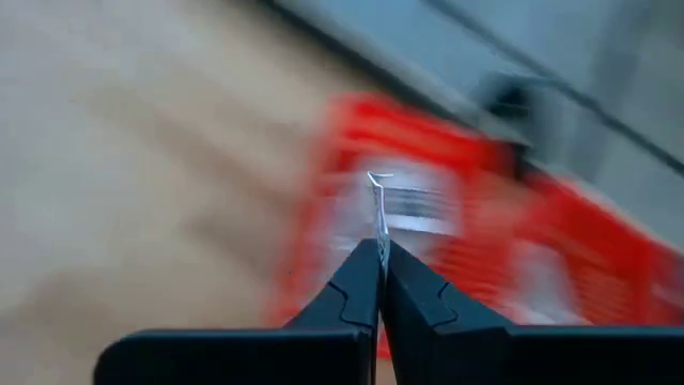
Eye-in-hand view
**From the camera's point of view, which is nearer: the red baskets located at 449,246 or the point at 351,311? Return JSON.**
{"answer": "point at 351,311"}

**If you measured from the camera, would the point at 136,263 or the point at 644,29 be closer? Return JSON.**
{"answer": "point at 136,263"}

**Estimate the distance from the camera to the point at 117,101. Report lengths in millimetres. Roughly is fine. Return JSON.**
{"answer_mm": 244}

